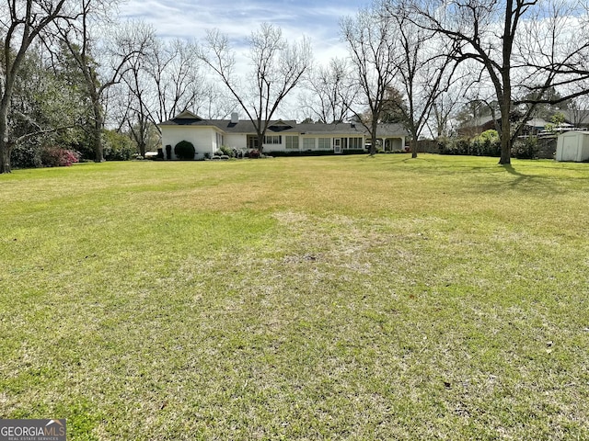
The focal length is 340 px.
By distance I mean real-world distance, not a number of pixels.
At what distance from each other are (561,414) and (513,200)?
726 cm

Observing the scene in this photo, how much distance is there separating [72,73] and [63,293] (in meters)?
31.4

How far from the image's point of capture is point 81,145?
29.2 m

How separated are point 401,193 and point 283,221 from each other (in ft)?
15.1

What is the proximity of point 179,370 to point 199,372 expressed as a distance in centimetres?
13

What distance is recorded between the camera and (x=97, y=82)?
31516 millimetres

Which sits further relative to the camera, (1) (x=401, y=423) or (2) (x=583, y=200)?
(2) (x=583, y=200)

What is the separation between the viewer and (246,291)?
10.8 feet

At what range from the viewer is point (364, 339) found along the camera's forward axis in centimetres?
249

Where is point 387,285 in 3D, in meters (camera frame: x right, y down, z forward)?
(0.94, 0.65, 3.40)

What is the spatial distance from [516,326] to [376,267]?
151 centimetres

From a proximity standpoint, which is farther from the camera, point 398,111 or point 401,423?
point 398,111

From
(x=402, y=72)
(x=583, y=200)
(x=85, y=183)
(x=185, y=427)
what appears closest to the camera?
(x=185, y=427)

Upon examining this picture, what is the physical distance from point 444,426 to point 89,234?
531 centimetres

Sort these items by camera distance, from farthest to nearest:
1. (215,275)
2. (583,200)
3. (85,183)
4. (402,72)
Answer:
1. (402,72)
2. (85,183)
3. (583,200)
4. (215,275)

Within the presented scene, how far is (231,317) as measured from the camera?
9.20 ft

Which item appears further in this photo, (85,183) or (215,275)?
(85,183)

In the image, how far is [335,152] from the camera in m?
45.6

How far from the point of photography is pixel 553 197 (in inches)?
320

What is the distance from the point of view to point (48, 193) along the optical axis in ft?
30.9

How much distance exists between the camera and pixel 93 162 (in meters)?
29.1

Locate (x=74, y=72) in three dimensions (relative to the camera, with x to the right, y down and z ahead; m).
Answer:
(-18.05, -12.17, 27.66)

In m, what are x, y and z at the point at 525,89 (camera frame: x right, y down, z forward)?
(11.28, -6.42, 16.53)
